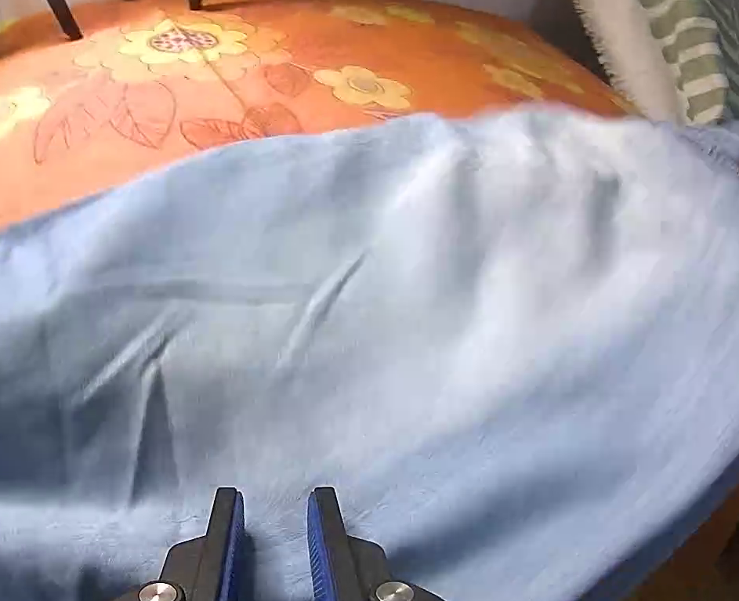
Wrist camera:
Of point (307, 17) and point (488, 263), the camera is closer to point (488, 263).
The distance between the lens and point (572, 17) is 656 millimeters.
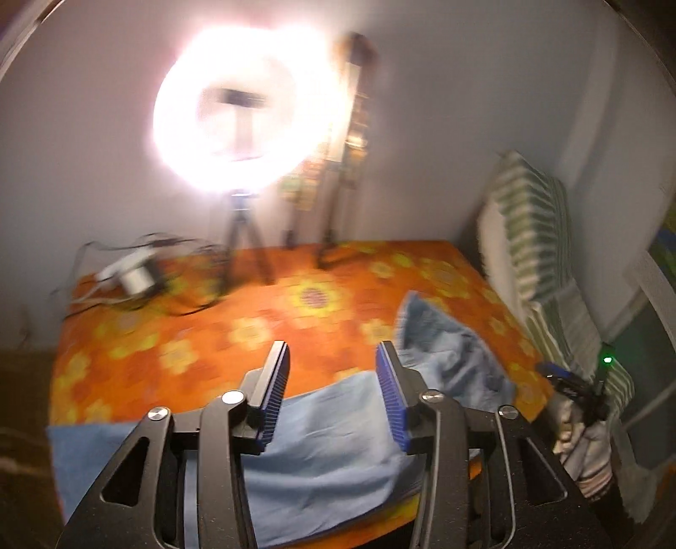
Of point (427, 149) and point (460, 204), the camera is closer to point (427, 149).
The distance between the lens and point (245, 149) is 432 millimeters.
